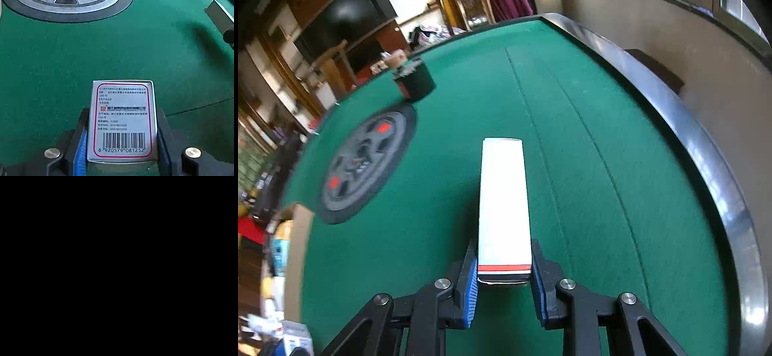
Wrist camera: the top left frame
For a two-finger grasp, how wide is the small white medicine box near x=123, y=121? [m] 0.033m
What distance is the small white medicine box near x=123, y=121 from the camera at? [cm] 9.4cm
